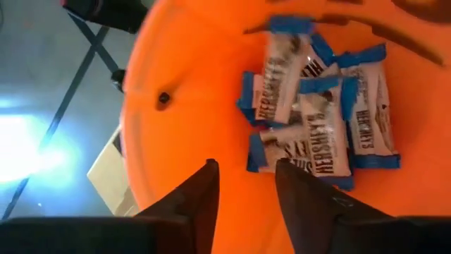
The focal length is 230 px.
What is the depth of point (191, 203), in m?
0.065
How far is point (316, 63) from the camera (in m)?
0.183
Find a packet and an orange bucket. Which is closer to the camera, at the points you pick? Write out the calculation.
Packet: pixel (376, 154), depth ~ 18.0 cm
Orange bucket: pixel (194, 52), depth ~ 14.2 cm
Compare the depths: 14.2 < 18.0
Closer: orange bucket
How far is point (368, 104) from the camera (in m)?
0.171
